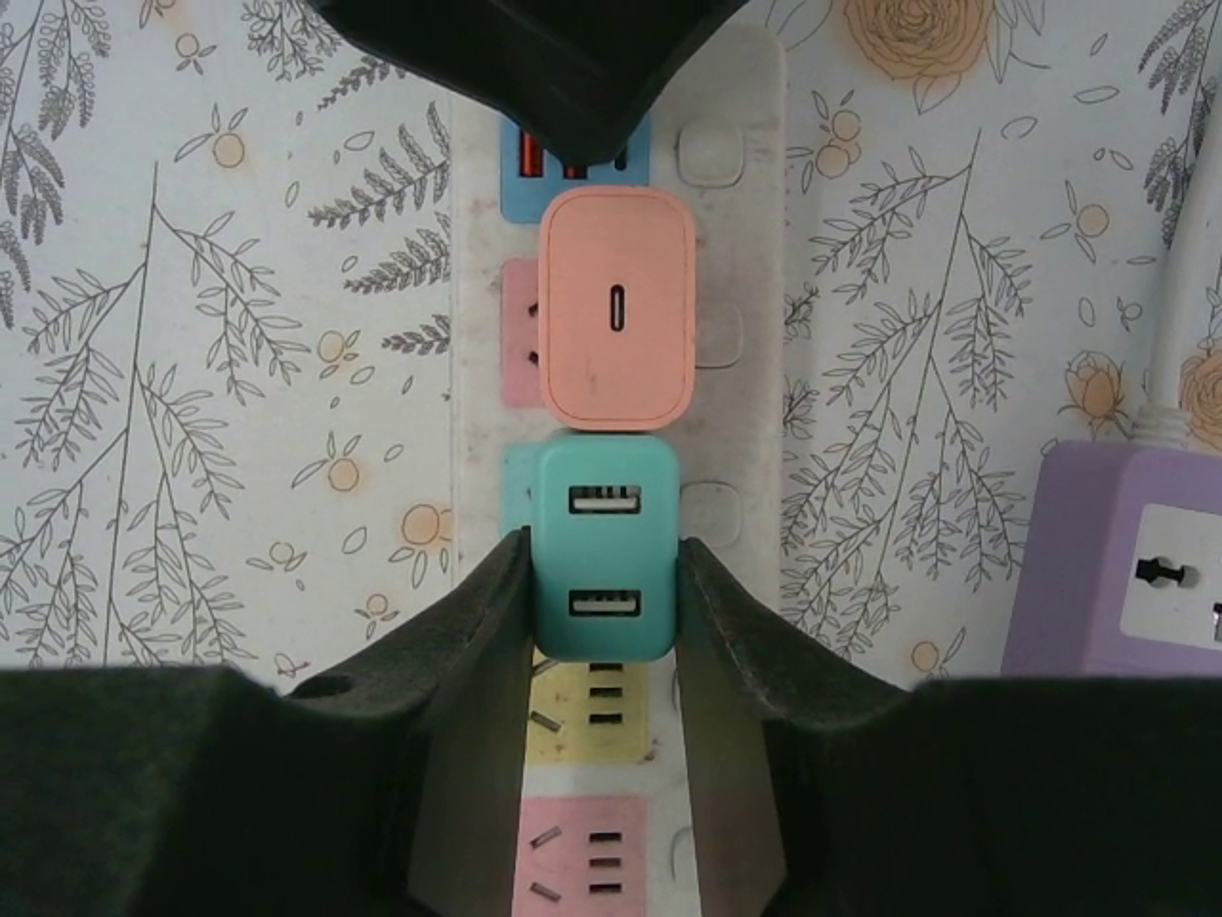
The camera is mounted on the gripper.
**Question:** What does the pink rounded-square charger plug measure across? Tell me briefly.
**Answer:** Around 0.027 m, I'd say.

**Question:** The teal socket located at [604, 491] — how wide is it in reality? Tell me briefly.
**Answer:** Around 0.025 m, I'd say.

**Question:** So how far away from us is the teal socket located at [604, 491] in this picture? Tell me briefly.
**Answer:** About 0.131 m from the camera.

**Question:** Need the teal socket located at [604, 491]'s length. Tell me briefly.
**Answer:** Looks like 0.039 m.

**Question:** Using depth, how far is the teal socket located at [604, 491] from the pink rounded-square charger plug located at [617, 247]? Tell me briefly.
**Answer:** Straight line: 0.042 m.

